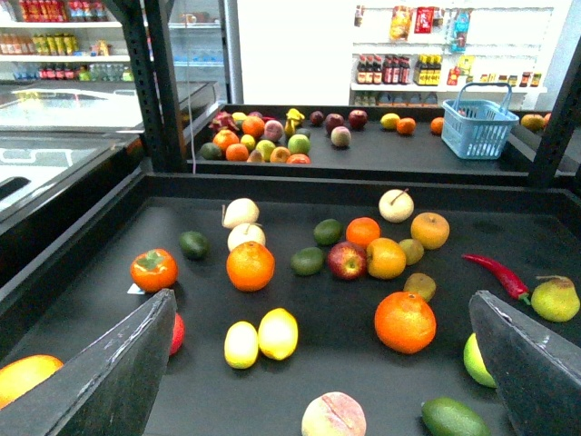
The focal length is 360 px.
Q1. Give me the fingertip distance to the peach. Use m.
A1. 0.429 m

